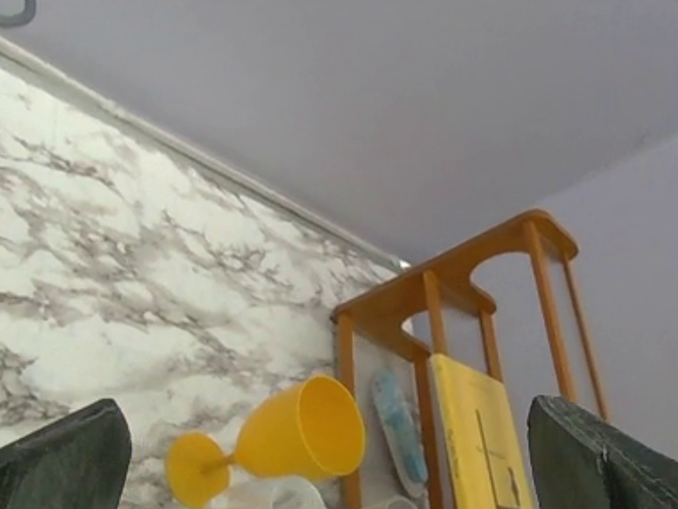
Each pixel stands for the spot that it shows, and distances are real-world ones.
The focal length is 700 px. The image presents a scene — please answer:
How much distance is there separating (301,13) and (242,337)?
338 mm

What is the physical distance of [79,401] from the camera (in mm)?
577

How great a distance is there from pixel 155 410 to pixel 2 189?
0.232 metres

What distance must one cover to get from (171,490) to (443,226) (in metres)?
0.616

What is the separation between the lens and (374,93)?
32.20 inches

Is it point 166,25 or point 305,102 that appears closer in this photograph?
point 166,25

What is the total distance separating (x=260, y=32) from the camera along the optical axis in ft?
2.398

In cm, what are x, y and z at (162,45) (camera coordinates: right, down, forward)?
(-17.7, -20.9, 73.2)

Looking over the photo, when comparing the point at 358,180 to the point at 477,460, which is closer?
the point at 477,460

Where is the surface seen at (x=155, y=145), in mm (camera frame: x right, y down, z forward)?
(-203, -120, 796)

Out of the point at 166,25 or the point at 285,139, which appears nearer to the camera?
the point at 166,25

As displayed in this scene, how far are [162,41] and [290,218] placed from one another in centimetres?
29.0

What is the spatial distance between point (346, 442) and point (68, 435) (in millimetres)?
477

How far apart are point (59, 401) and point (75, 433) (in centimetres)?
48.6

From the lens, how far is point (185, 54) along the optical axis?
2.439 feet

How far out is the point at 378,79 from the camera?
2.633ft

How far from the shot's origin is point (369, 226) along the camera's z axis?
105.2 centimetres

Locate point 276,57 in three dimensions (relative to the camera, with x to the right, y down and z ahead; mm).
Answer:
(-65, -205, 760)

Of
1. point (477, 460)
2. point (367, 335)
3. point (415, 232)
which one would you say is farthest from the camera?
point (415, 232)

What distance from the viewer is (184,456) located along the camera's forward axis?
24.67 inches

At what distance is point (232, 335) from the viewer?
29.65 inches

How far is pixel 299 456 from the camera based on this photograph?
0.525 m

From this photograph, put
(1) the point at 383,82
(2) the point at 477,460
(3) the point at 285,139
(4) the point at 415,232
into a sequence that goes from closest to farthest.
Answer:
1. (2) the point at 477,460
2. (1) the point at 383,82
3. (3) the point at 285,139
4. (4) the point at 415,232
